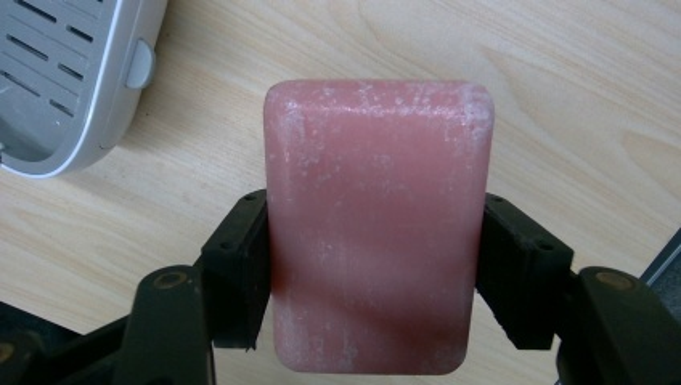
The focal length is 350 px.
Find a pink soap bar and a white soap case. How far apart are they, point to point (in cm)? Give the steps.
Pink soap bar: at (376, 145), depth ~ 7.5 cm
White soap case: at (76, 44), depth ~ 14.5 cm
Offset across the image ~ 12.9 cm
Depth offset = 14.5 - 7.5 = 7.0 cm
Distance = sqrt(offset across the image**2 + depth offset**2) = sqrt(12.9**2 + 7.0**2) = 14.7 cm
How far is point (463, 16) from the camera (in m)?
0.169
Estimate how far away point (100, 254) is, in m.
0.213
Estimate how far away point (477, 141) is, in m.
0.074
